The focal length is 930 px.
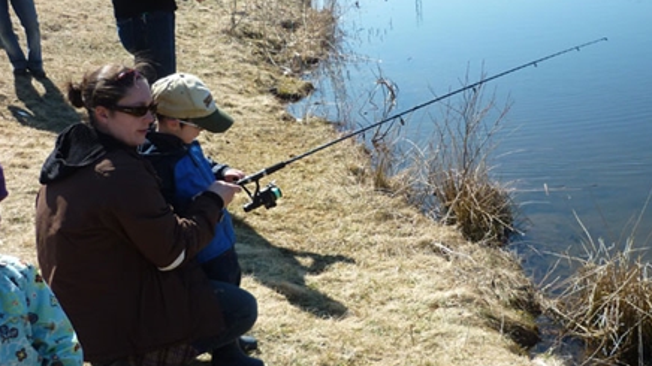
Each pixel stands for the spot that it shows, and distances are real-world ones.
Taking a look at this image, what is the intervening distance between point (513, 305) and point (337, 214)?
123 cm

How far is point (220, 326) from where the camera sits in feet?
9.53

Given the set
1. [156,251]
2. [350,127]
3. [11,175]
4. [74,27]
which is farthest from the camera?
[74,27]

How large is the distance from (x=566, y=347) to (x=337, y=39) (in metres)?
6.96

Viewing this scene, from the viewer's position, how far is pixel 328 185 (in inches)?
225

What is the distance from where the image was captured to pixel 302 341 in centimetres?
360

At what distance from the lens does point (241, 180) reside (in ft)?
11.4

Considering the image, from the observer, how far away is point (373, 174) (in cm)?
593

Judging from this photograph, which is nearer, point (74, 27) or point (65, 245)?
point (65, 245)

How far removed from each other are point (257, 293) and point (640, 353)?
173 centimetres

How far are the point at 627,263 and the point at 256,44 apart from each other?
598 centimetres

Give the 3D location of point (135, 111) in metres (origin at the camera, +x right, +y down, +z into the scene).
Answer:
(-0.53, -0.20, 2.61)

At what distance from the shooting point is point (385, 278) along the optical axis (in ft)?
14.5

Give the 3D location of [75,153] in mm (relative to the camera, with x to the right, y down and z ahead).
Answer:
(-689, -83, 2593)

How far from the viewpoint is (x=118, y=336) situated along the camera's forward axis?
2781 mm

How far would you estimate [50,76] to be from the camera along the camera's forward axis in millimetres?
7005

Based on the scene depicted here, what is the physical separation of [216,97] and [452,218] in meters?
2.72

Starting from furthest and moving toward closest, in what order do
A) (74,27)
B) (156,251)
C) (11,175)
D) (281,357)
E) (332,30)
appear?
(332,30)
(74,27)
(11,175)
(281,357)
(156,251)

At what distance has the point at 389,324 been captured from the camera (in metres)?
3.89

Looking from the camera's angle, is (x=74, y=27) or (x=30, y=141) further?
(x=74, y=27)

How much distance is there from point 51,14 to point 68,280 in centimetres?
668

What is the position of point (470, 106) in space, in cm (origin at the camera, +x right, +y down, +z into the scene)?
(101, -53, 642)

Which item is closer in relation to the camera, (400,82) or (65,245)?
(65,245)
